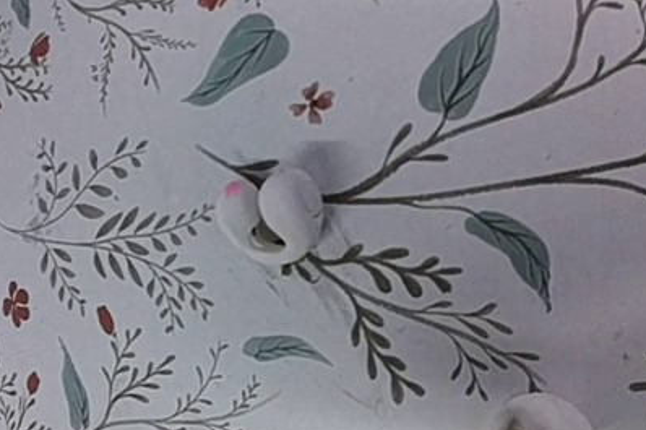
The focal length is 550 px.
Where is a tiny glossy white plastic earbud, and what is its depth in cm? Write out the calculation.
Pixel: (271, 221)
Endpoints: (261, 183), (286, 264)
Span in the image = sqrt((286 - 261)^2 + (264 - 183)^2) = 85 px
Real span: about 2.1 cm
Depth = focal length * real span / span in the image = 550 * 2.1 / 85 = 13.6 cm
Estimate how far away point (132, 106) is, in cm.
15.5
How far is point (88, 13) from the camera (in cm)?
16.1
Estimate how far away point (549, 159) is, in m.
0.120
